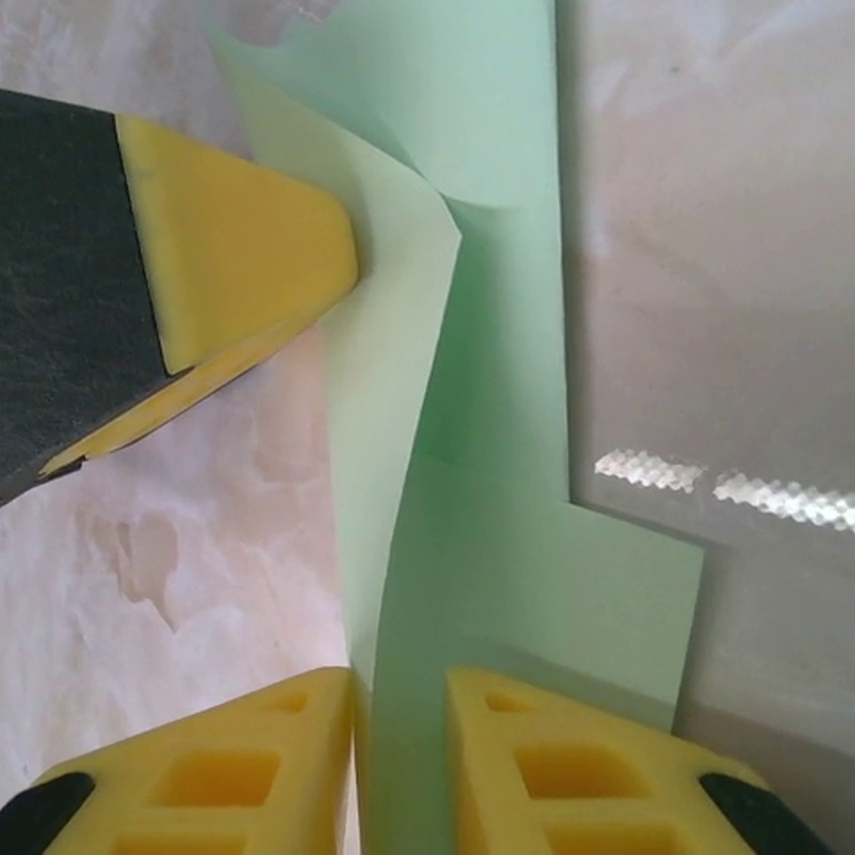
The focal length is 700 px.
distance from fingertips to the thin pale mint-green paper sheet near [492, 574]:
0.8 in
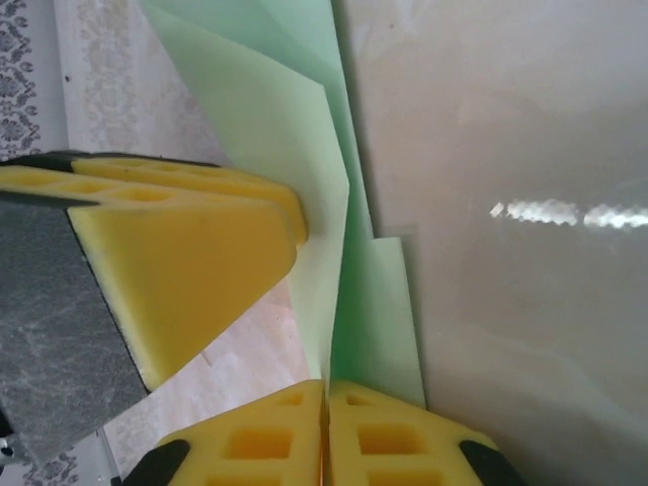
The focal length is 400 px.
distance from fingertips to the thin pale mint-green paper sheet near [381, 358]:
0.7 in
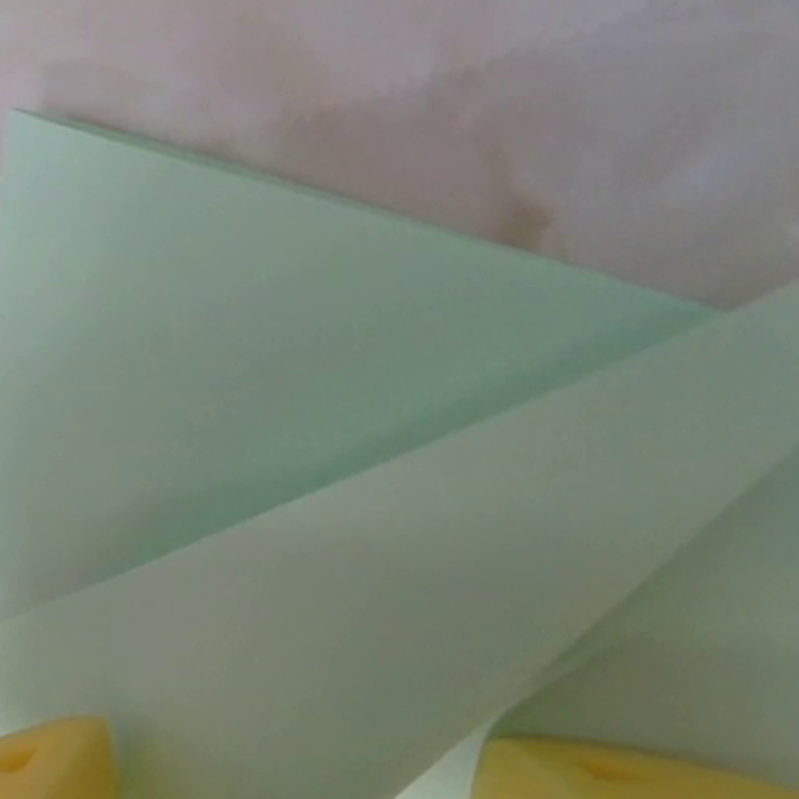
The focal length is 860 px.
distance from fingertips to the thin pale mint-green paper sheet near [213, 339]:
1.8 in
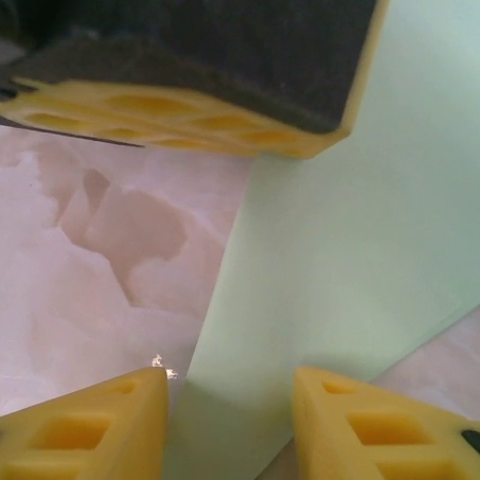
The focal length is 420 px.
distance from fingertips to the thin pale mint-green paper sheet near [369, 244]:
2.1 in
